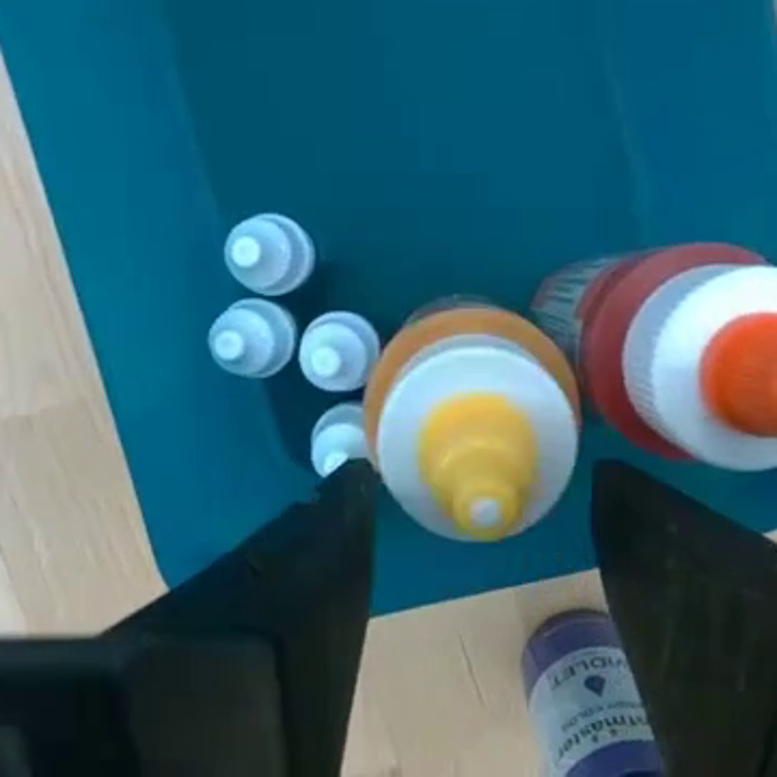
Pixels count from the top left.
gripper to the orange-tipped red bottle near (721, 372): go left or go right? right
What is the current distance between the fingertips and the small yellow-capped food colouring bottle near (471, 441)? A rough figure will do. 3 centimeters
